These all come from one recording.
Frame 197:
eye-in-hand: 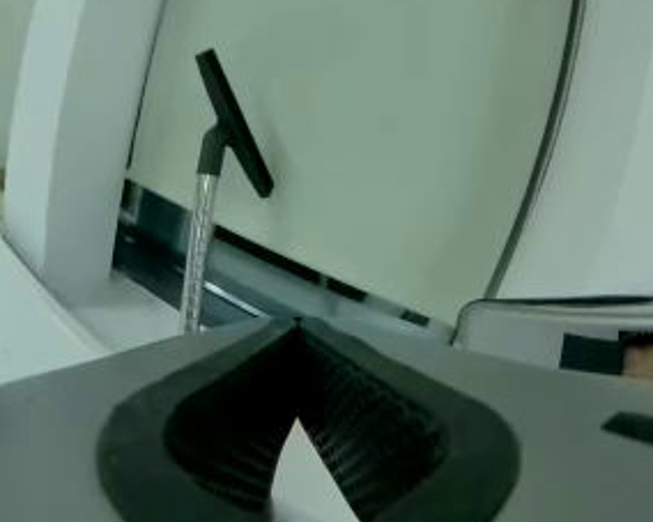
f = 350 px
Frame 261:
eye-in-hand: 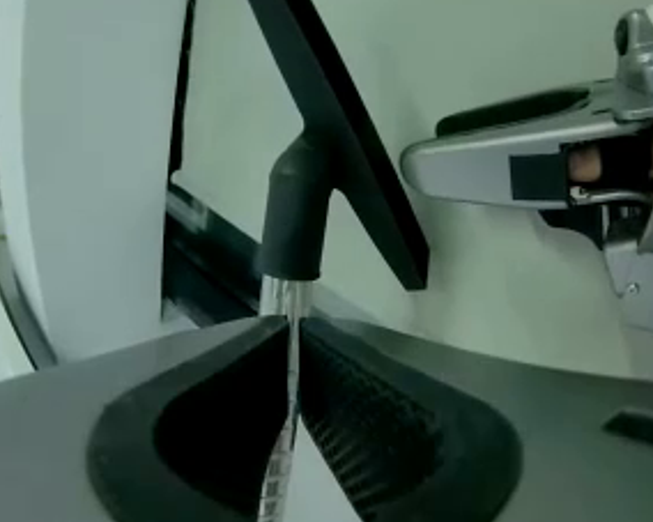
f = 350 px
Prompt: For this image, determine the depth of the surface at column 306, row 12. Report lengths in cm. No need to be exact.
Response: around 14 centimeters

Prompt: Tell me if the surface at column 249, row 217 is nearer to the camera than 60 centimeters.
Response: yes

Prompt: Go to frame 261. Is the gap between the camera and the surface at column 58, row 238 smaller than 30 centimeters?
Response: no

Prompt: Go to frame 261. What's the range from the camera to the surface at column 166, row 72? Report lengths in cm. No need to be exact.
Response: around 36 centimeters

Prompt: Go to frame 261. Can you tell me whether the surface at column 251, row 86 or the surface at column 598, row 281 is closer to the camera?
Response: the surface at column 598, row 281

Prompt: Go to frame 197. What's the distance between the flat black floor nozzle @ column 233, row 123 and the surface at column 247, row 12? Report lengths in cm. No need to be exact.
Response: around 24 centimeters

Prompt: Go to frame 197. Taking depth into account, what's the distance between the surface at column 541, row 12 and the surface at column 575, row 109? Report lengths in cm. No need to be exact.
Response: around 16 centimeters

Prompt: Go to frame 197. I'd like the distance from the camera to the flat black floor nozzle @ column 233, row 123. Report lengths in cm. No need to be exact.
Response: around 49 centimeters

